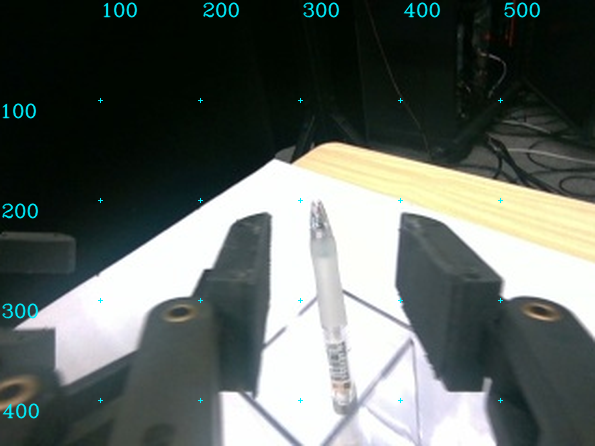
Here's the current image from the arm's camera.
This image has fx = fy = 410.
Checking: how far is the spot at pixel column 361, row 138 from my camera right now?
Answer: 60.2 inches.
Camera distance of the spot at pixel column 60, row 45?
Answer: 19.9 inches.
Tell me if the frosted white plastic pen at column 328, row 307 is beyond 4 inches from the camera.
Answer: Yep.
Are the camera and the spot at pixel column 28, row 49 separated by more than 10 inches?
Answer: Yep.
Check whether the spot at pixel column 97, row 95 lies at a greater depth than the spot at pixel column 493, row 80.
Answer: Nope.
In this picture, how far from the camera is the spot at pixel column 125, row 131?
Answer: 23.1 inches.
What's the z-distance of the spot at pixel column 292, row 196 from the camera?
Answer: 17.1 inches.
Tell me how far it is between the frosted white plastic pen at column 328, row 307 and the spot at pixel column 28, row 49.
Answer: 20.6 inches.
